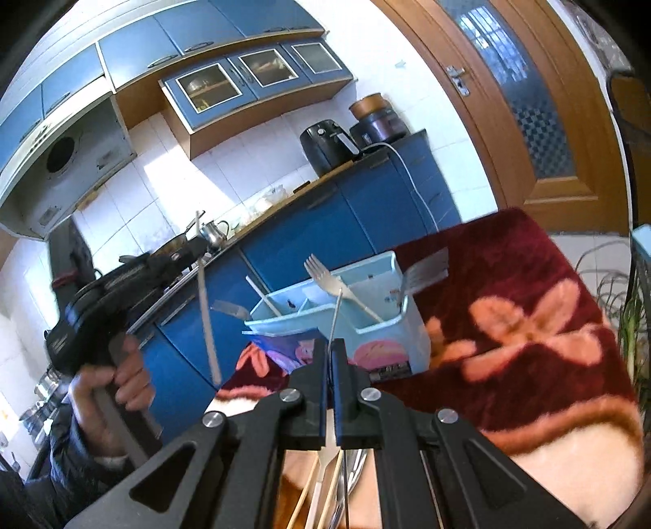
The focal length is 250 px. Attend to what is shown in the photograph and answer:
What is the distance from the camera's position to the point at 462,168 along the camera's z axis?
1.194m

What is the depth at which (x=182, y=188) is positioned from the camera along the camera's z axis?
3.562ft

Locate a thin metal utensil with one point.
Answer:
(336,313)

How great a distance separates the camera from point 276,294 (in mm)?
325

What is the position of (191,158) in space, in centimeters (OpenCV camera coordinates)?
(-71.7, -65.8, 106.5)

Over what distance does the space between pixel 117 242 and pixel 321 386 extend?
4.500ft

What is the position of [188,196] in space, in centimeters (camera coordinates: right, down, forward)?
(-71.7, -44.8, 110.8)

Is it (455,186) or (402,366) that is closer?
(402,366)

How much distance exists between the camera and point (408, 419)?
0.219 feet

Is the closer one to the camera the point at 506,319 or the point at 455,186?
the point at 506,319

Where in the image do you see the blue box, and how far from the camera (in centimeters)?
(366, 301), 27.0 centimeters

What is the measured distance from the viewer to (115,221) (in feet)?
2.987

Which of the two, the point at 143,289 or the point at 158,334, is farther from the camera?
the point at 158,334

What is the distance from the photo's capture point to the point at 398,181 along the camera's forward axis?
112.8cm

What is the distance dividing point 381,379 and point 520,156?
1.347 meters

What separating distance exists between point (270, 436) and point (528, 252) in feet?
1.184

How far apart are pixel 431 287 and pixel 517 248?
14.6 centimetres

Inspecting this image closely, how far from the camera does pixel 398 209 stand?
1134 millimetres

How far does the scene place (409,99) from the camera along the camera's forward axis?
43.71 inches
